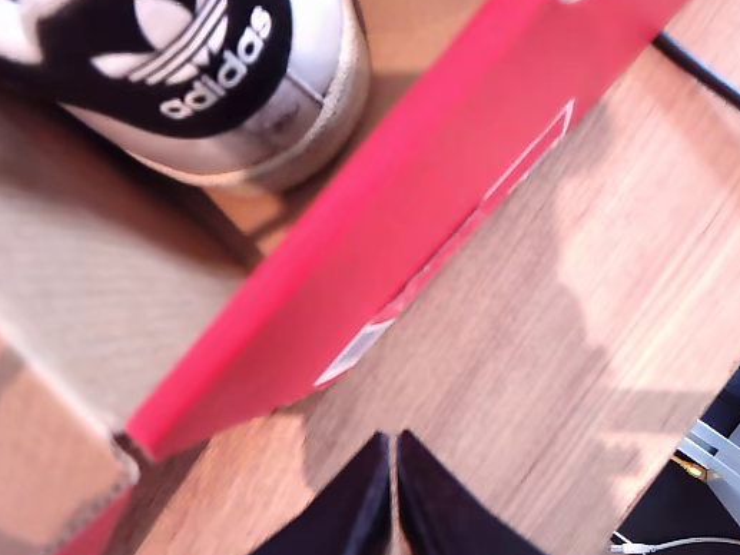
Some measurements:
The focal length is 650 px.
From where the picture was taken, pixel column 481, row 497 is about 19.2cm away.
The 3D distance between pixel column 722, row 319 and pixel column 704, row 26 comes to 8.2cm.
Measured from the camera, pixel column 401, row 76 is 20.0cm away.
